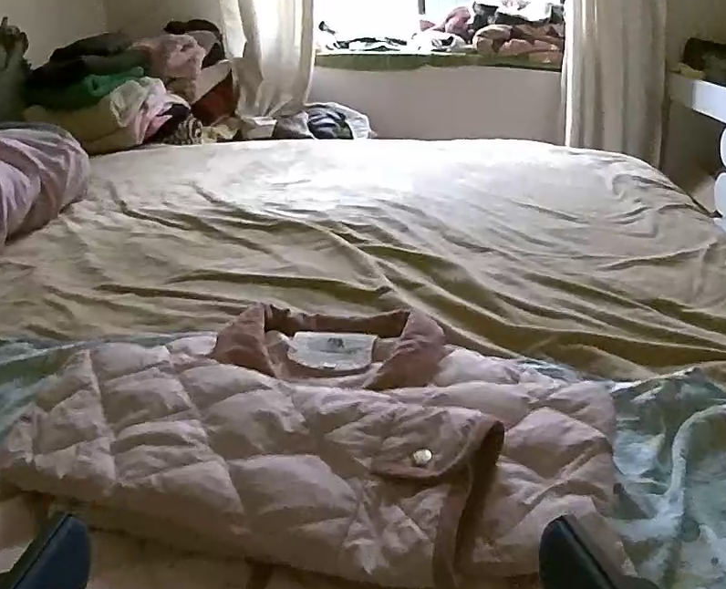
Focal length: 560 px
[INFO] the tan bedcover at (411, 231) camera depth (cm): 93
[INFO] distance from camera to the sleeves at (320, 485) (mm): 356
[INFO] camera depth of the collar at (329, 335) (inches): 24
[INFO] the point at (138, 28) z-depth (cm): 258
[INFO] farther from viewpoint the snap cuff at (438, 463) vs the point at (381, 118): point at (381, 118)
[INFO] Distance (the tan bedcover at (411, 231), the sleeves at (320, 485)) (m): 0.63
